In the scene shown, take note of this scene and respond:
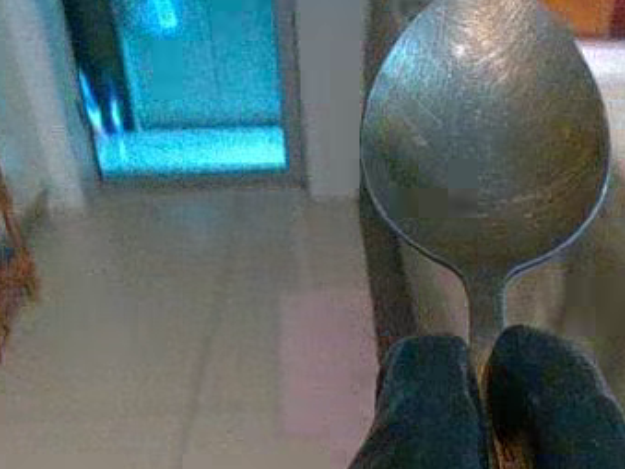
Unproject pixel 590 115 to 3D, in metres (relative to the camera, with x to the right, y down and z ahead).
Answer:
(0.046, -0.020, 0.122)

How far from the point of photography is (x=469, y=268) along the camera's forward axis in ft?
0.398

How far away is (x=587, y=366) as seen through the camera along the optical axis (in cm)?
8.0

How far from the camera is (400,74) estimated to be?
13.1 cm

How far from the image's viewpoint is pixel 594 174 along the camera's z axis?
0.395 ft

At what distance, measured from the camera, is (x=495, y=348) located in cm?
9.2

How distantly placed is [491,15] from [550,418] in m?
0.081

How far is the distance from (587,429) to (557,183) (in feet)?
0.204

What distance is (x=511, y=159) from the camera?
12.2 centimetres

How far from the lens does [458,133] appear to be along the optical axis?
0.125 metres

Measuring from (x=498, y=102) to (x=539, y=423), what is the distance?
6.9 centimetres

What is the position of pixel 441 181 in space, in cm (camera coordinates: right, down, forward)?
(2.2, -0.9, 12.5)

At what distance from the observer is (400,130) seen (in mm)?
129

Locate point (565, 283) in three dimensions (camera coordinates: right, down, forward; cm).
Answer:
(13.3, 2.5, 38.0)

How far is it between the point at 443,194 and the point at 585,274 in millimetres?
256

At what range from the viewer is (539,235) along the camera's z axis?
0.120 meters
